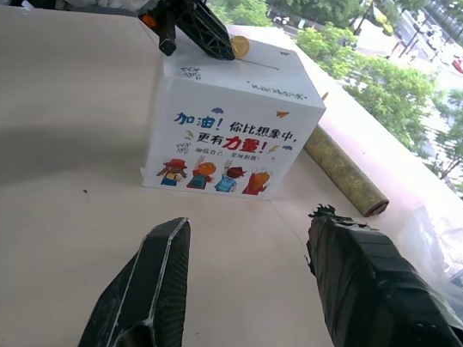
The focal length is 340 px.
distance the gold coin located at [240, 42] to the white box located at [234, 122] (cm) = 9.4
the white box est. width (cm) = 17.3
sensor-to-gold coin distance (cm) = 37.6
